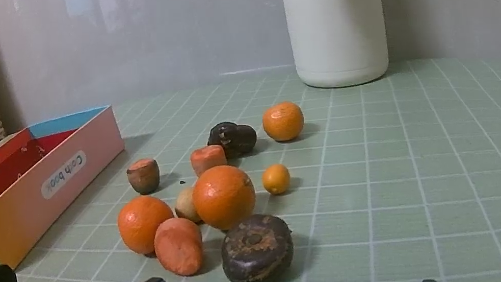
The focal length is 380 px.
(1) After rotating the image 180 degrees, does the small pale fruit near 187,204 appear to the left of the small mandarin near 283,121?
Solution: No.
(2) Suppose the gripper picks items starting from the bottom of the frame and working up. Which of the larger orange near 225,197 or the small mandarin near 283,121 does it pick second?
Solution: The small mandarin.
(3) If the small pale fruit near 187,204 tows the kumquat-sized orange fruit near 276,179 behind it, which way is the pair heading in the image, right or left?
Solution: Left.
